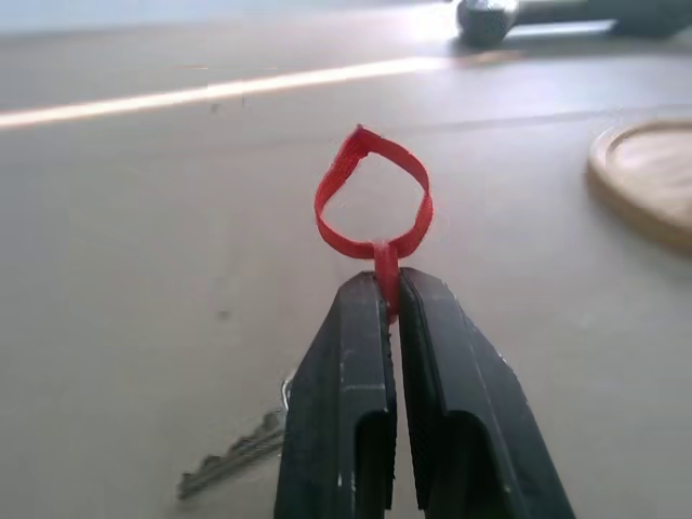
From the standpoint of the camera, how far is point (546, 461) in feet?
0.186

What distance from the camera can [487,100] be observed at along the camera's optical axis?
28.8 cm

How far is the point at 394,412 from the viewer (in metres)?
0.062

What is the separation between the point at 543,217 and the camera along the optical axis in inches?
7.09

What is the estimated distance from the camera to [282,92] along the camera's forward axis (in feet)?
1.029

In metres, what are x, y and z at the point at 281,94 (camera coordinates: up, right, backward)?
(0.121, -0.047, -0.310)

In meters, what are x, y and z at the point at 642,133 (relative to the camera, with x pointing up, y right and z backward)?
(0.067, 0.158, -0.224)

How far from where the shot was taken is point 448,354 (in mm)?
67

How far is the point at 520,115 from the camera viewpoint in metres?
0.265

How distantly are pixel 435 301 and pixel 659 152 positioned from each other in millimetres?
200

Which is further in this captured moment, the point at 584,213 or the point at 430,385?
the point at 584,213

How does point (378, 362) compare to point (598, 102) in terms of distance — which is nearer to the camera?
point (378, 362)

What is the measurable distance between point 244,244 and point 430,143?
0.407 ft

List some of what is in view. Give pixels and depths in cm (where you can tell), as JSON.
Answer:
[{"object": "thin red teardrop-shaped keychain", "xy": [373, 205]}, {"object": "small silvery key", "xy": [233, 460], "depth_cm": 9.1}]

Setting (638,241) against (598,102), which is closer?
(638,241)

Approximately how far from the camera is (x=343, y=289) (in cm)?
8.5

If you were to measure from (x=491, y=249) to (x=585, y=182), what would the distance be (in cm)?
7.6

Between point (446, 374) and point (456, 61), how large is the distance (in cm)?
36.5
